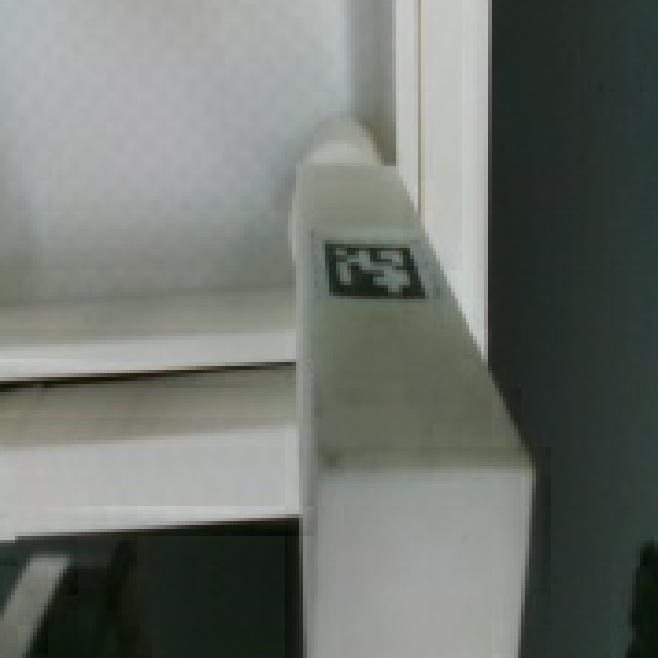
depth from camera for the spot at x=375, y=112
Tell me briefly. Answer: Around 8.2 in.
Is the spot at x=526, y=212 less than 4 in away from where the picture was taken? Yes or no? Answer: No
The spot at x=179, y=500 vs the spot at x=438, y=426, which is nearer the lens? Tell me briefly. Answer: I'd say the spot at x=438, y=426.
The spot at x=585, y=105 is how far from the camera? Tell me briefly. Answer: 8.1 in from the camera.
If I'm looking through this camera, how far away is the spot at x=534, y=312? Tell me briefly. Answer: Estimated at 8.8 in.
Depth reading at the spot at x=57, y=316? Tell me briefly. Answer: 8.7 in or so.
